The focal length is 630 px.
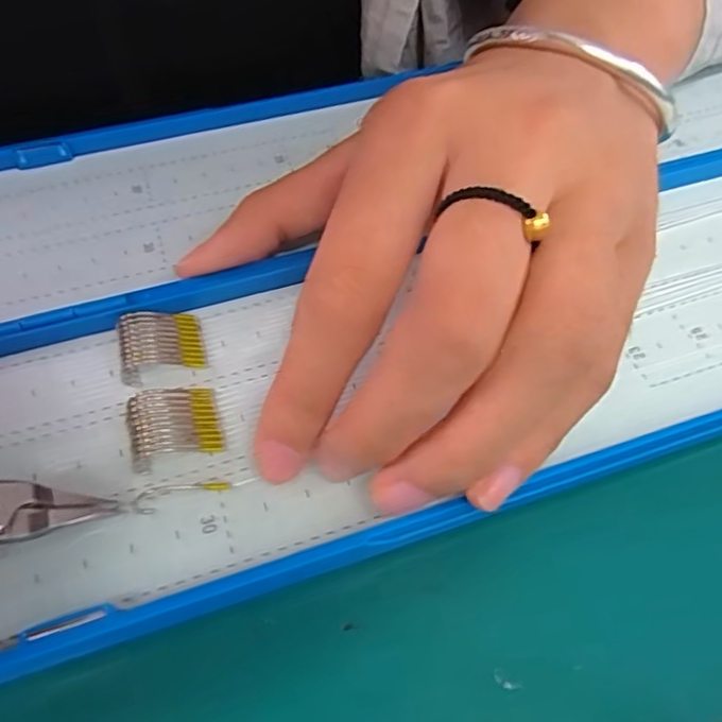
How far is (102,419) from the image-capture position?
0.159m

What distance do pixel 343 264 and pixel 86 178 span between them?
0.138 metres

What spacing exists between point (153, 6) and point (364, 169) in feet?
0.717

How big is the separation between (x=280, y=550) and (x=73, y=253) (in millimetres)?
120

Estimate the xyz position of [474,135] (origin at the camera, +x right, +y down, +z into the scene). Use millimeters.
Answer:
(23, -46, 129)

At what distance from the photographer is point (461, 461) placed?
0.386 feet

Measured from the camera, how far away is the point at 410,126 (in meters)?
0.130

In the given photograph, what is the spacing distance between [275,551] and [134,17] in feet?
0.863

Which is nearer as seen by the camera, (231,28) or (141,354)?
(141,354)

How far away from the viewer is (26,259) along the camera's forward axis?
194mm

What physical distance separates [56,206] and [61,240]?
0.055 ft

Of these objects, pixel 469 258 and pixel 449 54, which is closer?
pixel 469 258

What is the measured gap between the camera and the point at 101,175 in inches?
8.61

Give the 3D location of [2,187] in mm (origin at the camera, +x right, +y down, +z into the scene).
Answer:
(-124, -60, 218)

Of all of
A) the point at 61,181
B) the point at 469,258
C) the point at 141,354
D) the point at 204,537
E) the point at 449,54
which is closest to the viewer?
the point at 469,258

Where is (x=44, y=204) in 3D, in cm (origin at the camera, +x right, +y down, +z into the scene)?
(-10.6, -5.2, 21.0)

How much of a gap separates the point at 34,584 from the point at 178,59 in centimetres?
24.8

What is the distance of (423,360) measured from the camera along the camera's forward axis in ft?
0.362

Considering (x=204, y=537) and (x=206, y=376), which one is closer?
(x=204, y=537)

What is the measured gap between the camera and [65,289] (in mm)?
186

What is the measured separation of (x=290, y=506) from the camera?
14.4cm

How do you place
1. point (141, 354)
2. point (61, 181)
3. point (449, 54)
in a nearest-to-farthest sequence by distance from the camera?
point (141, 354) → point (61, 181) → point (449, 54)

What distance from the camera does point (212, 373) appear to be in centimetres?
16.7
